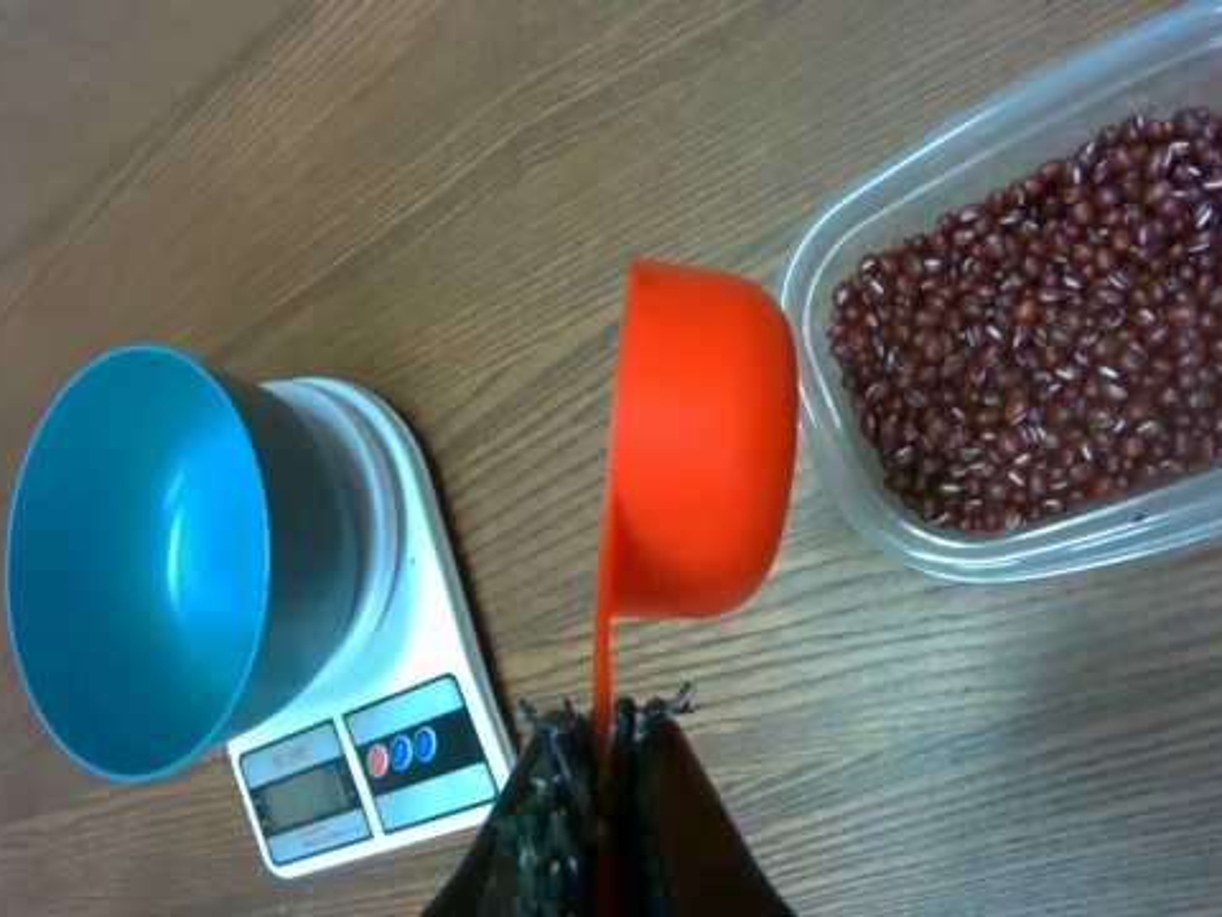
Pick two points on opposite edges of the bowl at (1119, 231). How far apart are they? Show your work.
Physical size: about 12.1 cm
Edge pixels: (1064, 65), (1220, 534)
Apparent size = sqrt((1220 - 1064)^2 + (534 - 65)^2) = 494 px
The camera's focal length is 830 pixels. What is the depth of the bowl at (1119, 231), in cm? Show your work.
Depth = focal length * physical size / apparent size = 830 * 12.1 / 494 = 20.3 cm
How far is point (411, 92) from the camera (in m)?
0.41
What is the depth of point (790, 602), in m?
0.30
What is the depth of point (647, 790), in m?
0.07
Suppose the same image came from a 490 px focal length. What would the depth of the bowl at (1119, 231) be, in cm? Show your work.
Depth = focal length * physical size / apparent size = 490 * 12.1 / 494 = 12.0 cm
